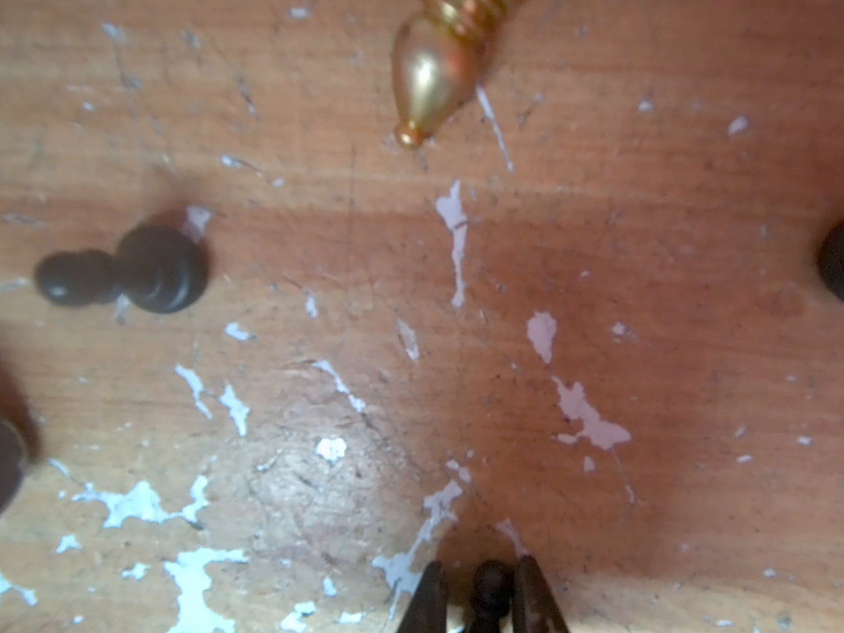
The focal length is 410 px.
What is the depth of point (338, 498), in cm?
9.4
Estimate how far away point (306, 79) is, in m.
0.075
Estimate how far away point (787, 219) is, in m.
0.079
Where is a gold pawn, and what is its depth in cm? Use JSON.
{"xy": [443, 38], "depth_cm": 6.3}
